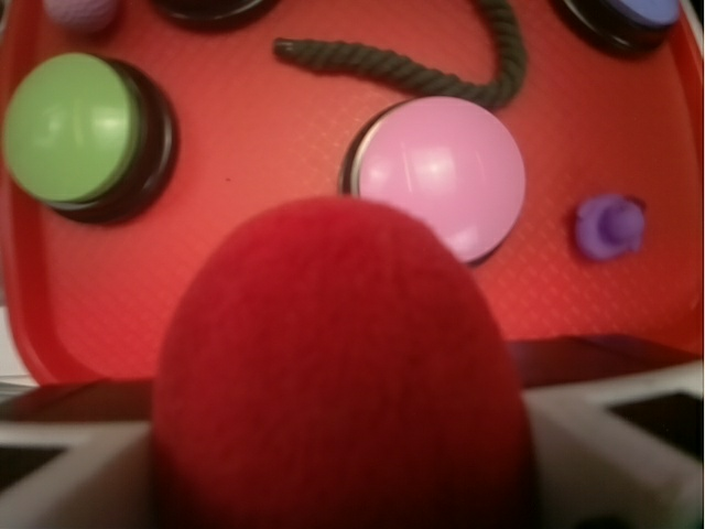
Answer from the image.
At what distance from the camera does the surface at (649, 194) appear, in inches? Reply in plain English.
From the viewpoint of this photo, the surface at (649, 194) is 7.6 inches away.
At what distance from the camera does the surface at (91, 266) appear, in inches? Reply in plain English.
From the viewpoint of this photo, the surface at (91, 266) is 8.2 inches away.
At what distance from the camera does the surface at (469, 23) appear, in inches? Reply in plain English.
From the viewpoint of this photo, the surface at (469, 23) is 7.7 inches away.
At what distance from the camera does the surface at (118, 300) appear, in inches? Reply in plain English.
From the viewpoint of this photo, the surface at (118, 300) is 8.2 inches away.
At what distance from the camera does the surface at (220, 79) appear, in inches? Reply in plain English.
From the viewpoint of this photo, the surface at (220, 79) is 8.0 inches away.
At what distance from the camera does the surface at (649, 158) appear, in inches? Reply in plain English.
From the viewpoint of this photo, the surface at (649, 158) is 7.6 inches away.
